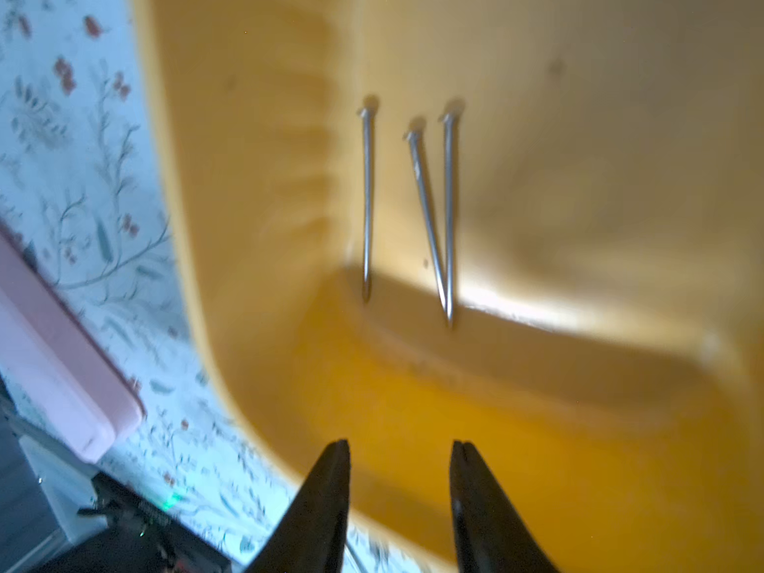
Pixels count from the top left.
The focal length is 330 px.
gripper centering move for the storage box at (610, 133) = right: 58 millimeters / up: 78 millimeters
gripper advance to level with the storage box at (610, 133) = 39 millimeters
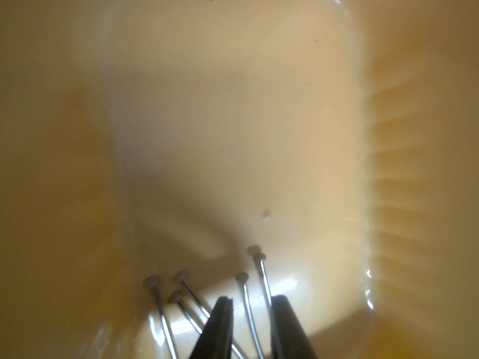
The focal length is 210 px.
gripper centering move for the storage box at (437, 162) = right: 87 millimeters / up: 53 millimeters
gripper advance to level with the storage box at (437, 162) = 30 millimeters
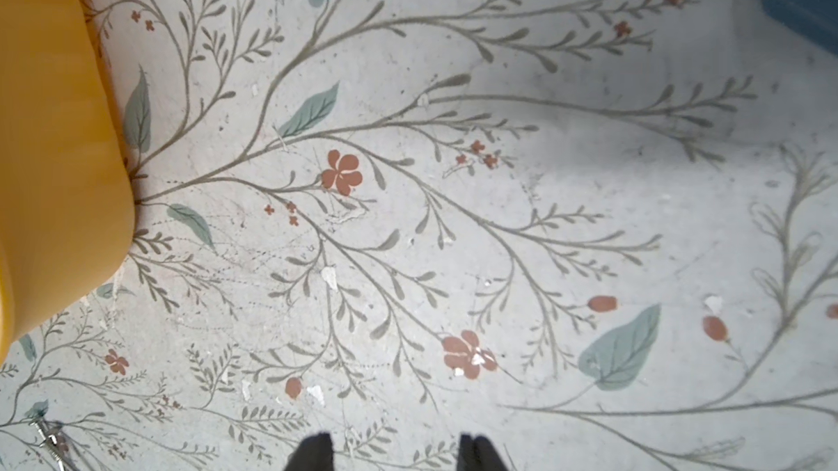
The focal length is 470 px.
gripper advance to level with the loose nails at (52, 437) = 117 millimeters
